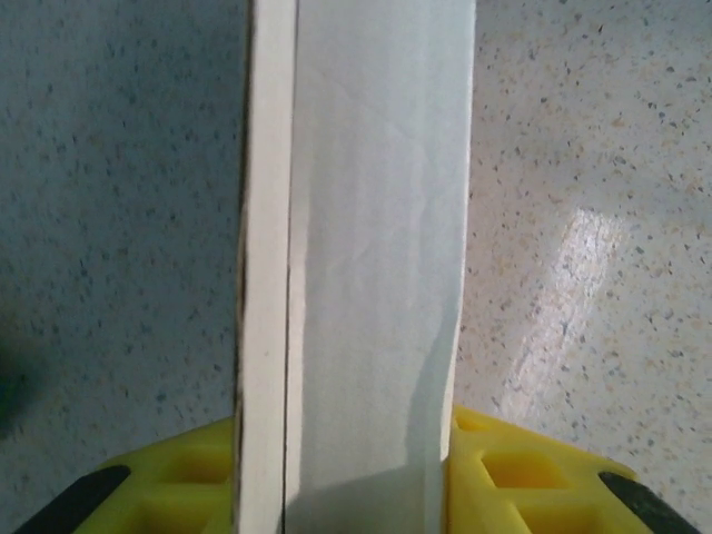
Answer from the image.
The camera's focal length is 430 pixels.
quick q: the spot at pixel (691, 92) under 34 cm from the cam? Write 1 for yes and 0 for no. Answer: 1
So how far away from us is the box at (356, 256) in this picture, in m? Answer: 0.064 m
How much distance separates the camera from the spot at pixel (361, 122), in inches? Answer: 2.5 in
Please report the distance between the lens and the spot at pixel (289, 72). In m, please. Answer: 0.060 m
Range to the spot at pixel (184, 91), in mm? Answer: 198 mm
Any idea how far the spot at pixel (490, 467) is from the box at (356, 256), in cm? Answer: 4.1 cm
